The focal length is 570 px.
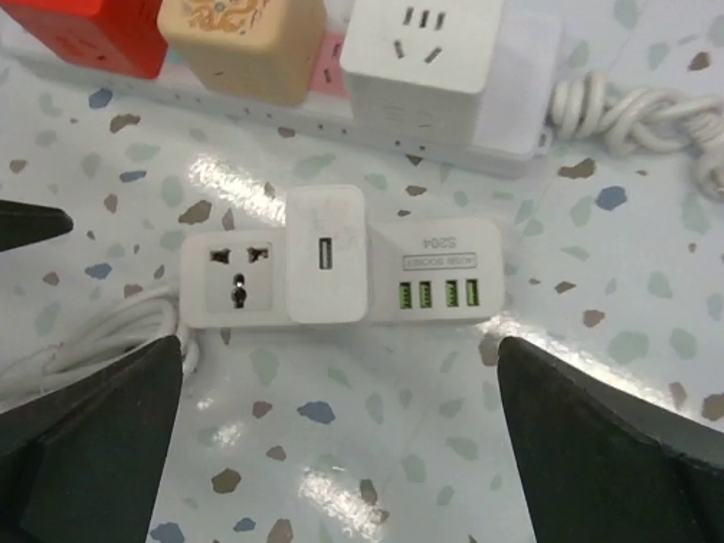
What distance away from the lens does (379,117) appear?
0.265 metres

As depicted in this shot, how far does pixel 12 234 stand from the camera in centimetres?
21.7

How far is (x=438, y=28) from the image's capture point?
22.4cm

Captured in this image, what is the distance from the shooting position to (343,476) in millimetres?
288

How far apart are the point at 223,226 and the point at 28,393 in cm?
13.1

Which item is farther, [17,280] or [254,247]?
[17,280]

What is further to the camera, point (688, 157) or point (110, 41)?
point (688, 157)

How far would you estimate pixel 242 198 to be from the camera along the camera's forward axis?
12.41 inches

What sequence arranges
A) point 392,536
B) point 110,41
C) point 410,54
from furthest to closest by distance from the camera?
point 392,536
point 110,41
point 410,54

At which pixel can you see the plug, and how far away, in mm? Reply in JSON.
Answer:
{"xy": [330, 274], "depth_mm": 217}

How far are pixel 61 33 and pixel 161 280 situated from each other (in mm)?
131

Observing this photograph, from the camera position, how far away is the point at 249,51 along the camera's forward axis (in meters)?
0.235

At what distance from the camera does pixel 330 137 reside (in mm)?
309

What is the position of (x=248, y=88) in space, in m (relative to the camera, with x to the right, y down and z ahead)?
(-0.055, -0.088, 0.273)

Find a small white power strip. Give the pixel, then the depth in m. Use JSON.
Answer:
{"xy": [433, 274], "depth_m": 0.269}

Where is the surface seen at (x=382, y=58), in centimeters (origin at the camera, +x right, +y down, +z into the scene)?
(0.8, -8.4, 22.5)

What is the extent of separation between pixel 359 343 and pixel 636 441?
0.722 feet

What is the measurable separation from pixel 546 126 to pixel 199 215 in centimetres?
19.2

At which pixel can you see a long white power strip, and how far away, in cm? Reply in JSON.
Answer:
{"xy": [513, 81], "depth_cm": 27.8}

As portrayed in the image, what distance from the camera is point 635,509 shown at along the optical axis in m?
0.081
